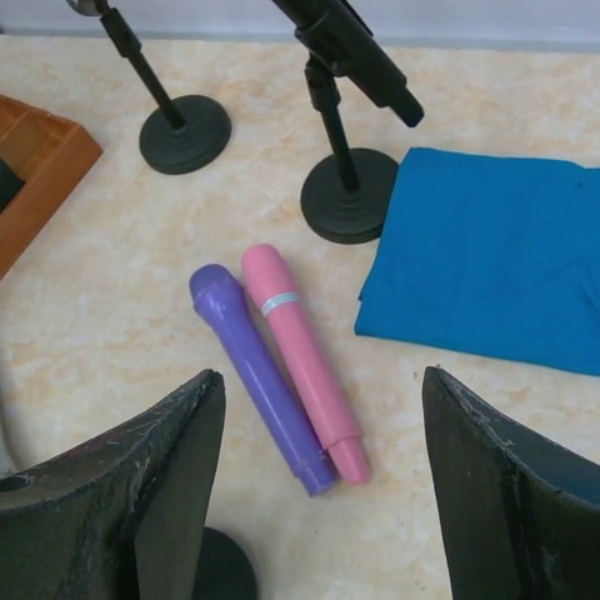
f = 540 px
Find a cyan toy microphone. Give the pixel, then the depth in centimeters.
This photo doesn't show any cyan toy microphone.

Give the pixel coordinates of a purple microphone.
column 258, row 375

At which pixel can you see the folded blue cloth, and how far away, in centimeters?
column 521, row 256, 48.4 cm

Where in the image do you see the pink microphone, and how far from the camera (in centimeters)?
column 301, row 355, 46.6 cm

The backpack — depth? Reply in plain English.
This photo doesn't show any backpack.

Where in the image can you see a black microphone?
column 351, row 49

